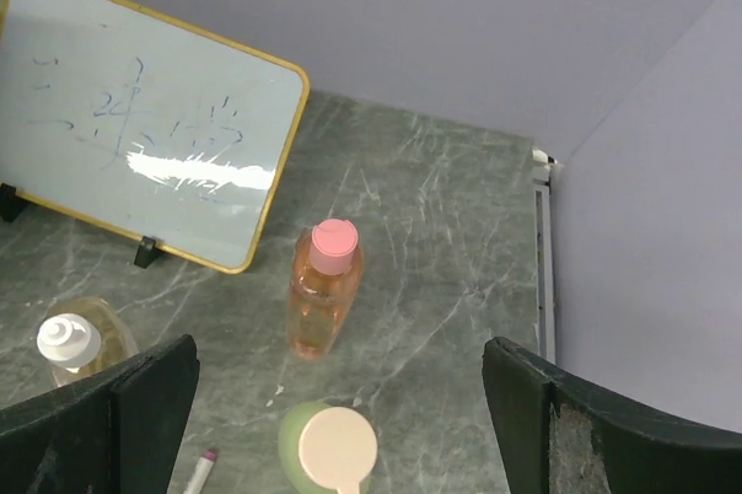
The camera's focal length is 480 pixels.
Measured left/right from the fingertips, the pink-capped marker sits 14.2 cm left.
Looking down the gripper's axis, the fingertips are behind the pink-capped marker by 4.5 cm.
